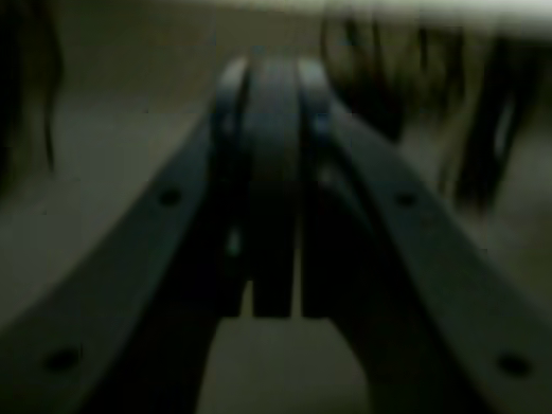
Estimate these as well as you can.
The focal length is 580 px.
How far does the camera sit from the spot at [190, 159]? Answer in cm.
Depth: 9.0 centimetres.

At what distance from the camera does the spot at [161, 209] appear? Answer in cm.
Depth: 8.1 centimetres.

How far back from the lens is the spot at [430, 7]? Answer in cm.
Estimated at 25.5 centimetres.

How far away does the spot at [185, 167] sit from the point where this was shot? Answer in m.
0.088 metres from the camera.

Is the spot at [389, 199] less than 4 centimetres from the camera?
no

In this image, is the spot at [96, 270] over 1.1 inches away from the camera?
yes

